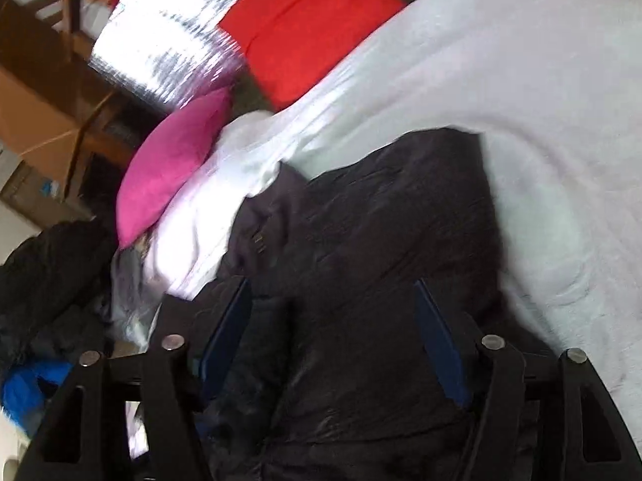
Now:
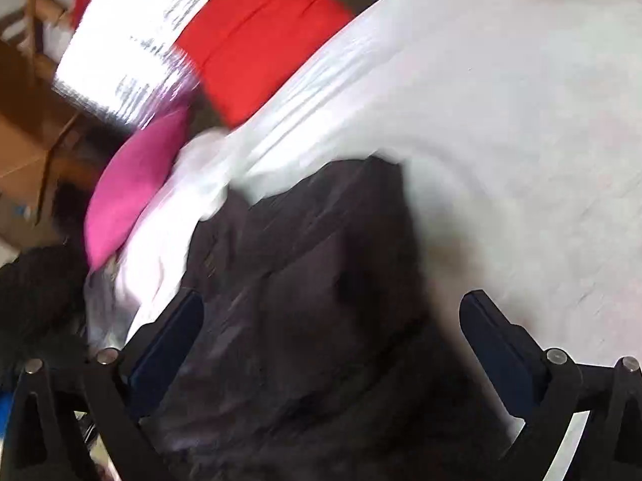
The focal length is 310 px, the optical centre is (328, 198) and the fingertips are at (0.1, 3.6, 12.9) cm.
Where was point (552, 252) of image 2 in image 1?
[631, 228]
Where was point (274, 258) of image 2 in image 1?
[339, 231]
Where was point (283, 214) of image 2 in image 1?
[350, 187]
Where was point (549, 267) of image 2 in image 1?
[629, 243]
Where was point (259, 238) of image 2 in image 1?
[321, 212]
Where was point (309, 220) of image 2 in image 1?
[381, 193]
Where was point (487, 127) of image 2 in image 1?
[560, 108]
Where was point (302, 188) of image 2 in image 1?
[372, 160]
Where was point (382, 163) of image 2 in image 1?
[461, 134]
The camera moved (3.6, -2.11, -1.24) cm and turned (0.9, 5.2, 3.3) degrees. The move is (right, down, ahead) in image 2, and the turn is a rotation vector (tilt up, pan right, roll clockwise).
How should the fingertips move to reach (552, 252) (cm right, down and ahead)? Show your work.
In image 1: (631, 228)
Lens distortion: too large to triangulate
Estimated depth ≈ 13.9 cm
Right of the camera ≈ 12.6 cm
Down from the camera ≈ 3.1 cm
Offset = (right, down, depth) - fingertips = (12.6, 3.1, 13.9) - (0.1, 3.6, 12.9) = (12.5, -0.5, 1.0) cm
Between the fingers? no
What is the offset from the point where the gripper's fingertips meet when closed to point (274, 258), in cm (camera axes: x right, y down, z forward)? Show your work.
In image 1: (339, 231)
Lens distortion: small
Corrected for the turn = (339, 231) rotated by (-0.9, -5.2, -3.3) degrees = (313, 236)
Parallax in x = 313 - 274 = 39 px
Pixels from centre = 313 - 328 = -15 px
Depth = (focal length * move right - pixels from centre * move ahead) / parallax = (310 * 3.6 - (-15) * (-1.24)) / 39 = (1116 - 18.6) / 39 = 1097.4 / 39 = 28.1 cm
Right of the camera ≈ -5.1 cm
Down from the camera ≈ 5.6 cm
Offset = (right, down, depth) - fingertips = (-5.1, 5.6, 28.1) - (0.1, 3.6, 12.9) = (-5.2, 2.0, 15.2) cm
Between the fingers? no
